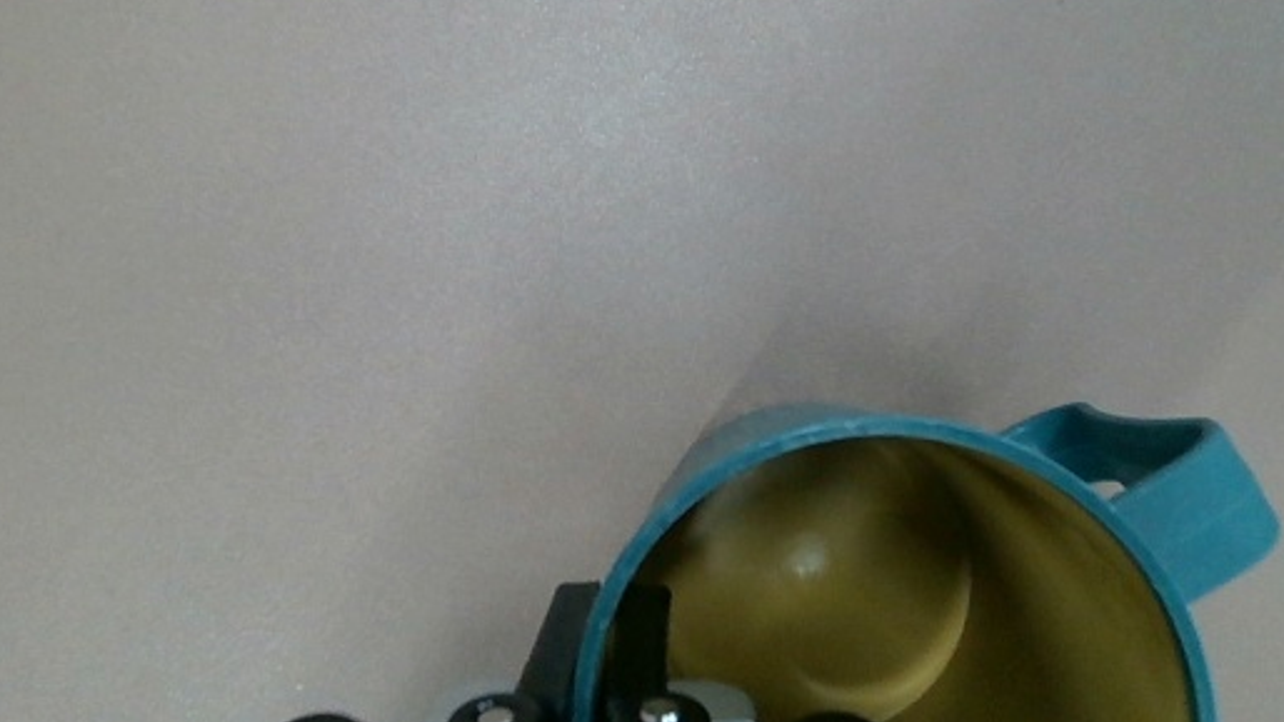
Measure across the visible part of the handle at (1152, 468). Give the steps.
Real size ≈ 3.9 cm
Edge pixels: (1081, 404), (1255, 562)
Size in pixels = √((1255 − 1081)² + (562 − 404)²) = 235 px
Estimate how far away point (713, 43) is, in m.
0.22
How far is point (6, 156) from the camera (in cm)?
21.7
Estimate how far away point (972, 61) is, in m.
0.22
